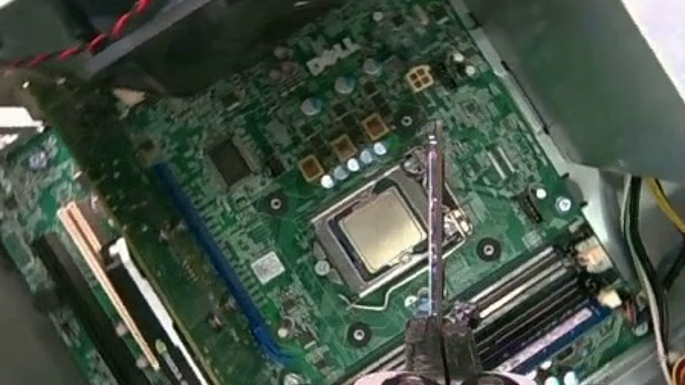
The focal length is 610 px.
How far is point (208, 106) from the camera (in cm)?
29.5
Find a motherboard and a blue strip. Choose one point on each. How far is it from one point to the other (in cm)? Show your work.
Motherboard: pixel (217, 243), depth ≈ 29.3 cm
Blue strip: pixel (164, 174), depth ≈ 28.5 cm
Difference across the image ≈ 4.1 cm
Depth difference = 29.3 − 28.5 = 0.8 cm
Distance = √(difference across the image² + depth difference²) = √(4.1² + 0.8²) = 4.2 cm
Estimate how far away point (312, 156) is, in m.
0.29
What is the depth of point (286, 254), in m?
0.29
